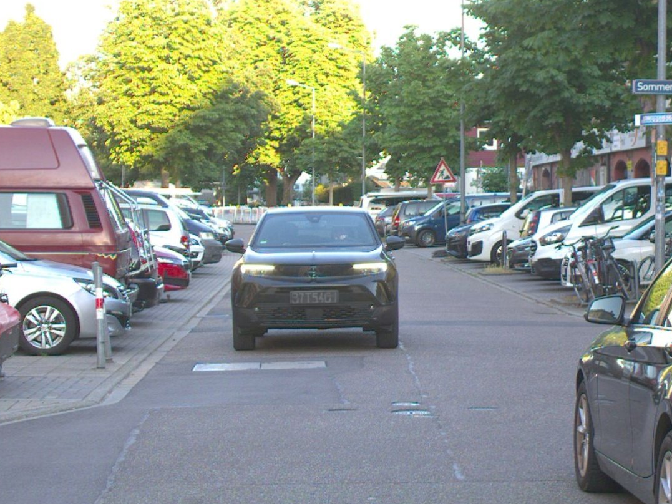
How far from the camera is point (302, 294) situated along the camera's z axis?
72.3 feet

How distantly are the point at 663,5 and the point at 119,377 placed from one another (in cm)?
1691

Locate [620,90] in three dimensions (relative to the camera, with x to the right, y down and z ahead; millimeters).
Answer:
(6279, -3536, 47108)

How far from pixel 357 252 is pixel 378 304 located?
0.65m

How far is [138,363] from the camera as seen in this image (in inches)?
828

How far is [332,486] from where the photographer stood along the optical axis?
1189 centimetres

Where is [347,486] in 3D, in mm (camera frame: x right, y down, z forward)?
(63, 1297, 11906)

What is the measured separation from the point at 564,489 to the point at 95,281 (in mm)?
11419

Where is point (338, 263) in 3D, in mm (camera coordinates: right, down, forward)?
(27, 116, 22282)

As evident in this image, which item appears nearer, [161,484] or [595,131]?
[161,484]

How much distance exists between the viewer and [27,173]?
24.9m

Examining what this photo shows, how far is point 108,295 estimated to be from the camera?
2239 centimetres

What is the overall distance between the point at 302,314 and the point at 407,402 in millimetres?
5860

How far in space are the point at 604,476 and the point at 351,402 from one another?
5644 millimetres

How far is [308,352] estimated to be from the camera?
22282 millimetres

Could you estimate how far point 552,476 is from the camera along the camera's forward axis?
40.0 ft

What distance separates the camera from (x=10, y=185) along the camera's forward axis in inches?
979

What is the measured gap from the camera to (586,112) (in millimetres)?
48508

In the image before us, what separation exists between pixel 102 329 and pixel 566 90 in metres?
25.9
